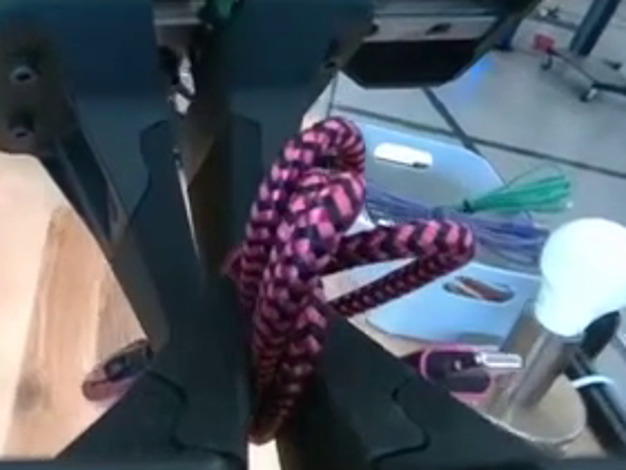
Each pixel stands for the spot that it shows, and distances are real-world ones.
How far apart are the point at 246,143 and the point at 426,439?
0.086 meters

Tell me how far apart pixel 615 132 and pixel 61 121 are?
480.1 cm

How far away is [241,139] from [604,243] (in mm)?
381

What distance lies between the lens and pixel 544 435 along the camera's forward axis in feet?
1.693

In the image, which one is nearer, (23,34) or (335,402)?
(335,402)

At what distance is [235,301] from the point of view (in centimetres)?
9.7

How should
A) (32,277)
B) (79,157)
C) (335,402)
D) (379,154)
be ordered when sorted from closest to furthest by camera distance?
(335,402) < (79,157) < (32,277) < (379,154)

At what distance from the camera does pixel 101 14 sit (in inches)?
4.84

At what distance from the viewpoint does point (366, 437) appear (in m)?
0.065

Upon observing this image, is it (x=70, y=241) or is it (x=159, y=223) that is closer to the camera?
(x=159, y=223)

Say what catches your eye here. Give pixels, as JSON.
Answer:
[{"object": "cable", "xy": [317, 248]}]

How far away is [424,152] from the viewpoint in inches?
27.65

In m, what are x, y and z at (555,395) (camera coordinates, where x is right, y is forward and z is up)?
(0.165, 0.549, -0.111)

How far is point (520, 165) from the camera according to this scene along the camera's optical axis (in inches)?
139.73

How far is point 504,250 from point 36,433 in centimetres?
35.7

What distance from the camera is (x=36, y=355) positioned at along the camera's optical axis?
1.368 ft

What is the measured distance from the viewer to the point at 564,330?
0.501m

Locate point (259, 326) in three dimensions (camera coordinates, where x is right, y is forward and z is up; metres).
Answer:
(-0.007, 0.087, -0.011)
